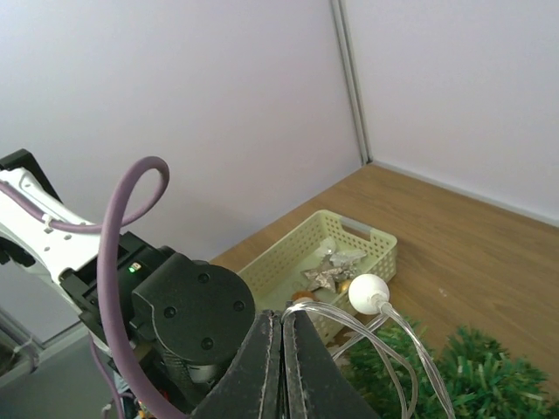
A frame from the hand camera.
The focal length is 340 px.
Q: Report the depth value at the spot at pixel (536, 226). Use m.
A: around 0.648 metres
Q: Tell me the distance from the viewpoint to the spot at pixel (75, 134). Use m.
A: around 0.677 metres
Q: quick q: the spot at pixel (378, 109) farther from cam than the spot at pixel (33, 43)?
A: yes
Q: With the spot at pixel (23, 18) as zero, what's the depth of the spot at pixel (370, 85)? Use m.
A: around 0.332 metres
